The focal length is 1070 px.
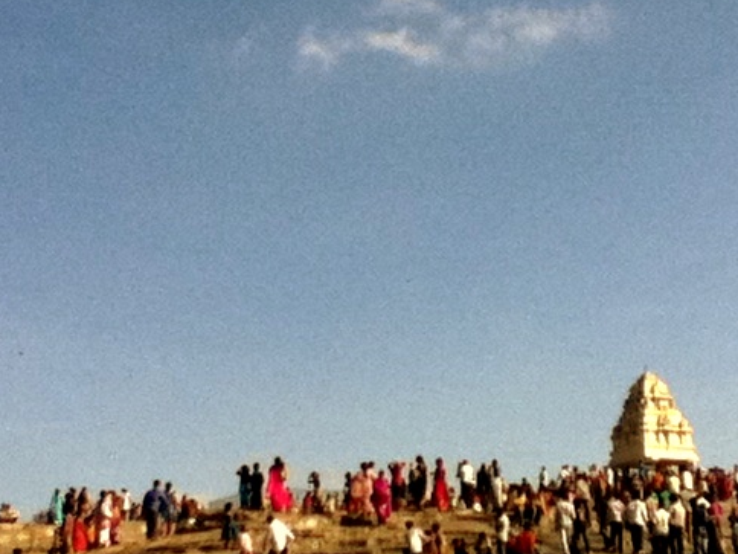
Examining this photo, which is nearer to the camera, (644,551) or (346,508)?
(644,551)

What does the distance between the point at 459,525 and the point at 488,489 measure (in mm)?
3539

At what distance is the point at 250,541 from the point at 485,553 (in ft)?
18.6

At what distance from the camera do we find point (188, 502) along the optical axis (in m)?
33.6

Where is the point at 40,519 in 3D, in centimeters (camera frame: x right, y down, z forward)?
(-1150, 856, 3928)

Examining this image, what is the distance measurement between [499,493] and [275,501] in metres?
6.60

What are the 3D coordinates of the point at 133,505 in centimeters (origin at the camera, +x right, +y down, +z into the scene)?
(-755, 741, 3575)

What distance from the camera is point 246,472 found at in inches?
1258

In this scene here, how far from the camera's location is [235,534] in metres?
28.6

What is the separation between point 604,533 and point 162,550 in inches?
453

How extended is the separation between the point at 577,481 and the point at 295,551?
854 centimetres

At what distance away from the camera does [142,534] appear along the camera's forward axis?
105ft

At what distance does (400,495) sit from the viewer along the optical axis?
32.8m

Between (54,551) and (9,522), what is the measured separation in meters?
10.0

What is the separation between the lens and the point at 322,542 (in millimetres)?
28781

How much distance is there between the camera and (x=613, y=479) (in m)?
37.9

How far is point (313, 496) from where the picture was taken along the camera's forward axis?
32727mm

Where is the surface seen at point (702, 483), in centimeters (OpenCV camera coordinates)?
(1123, 696, 3549)

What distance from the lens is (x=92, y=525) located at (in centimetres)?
3079
